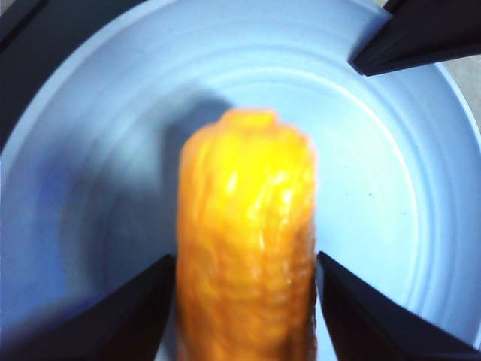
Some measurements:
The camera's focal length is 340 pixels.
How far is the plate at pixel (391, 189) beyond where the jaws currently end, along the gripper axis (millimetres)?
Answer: ~58 mm
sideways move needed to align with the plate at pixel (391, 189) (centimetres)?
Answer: right: 7.3 cm
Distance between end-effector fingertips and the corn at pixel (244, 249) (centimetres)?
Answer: ~2.3 cm
